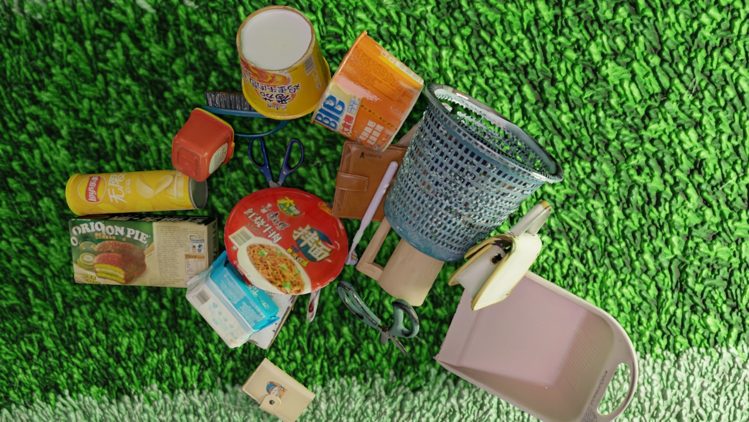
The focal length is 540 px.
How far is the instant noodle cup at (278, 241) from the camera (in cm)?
84.6
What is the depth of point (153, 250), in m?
0.89
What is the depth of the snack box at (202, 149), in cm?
83.7
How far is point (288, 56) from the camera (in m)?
0.72
